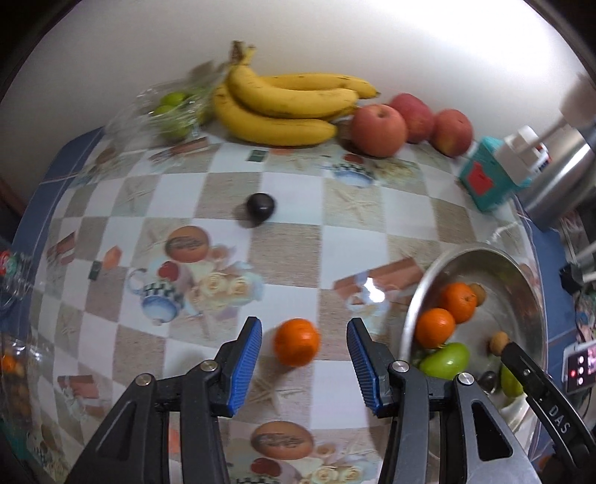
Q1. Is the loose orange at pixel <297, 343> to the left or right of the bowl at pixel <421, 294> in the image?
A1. Left.

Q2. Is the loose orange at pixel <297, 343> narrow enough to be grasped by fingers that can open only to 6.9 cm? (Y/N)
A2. Y.

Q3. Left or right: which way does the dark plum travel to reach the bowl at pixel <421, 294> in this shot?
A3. Right.

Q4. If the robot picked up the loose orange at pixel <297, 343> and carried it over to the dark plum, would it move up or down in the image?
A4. Up.

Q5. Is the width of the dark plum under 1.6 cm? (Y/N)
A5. N.

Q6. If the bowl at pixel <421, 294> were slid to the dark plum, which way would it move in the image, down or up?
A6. Up.

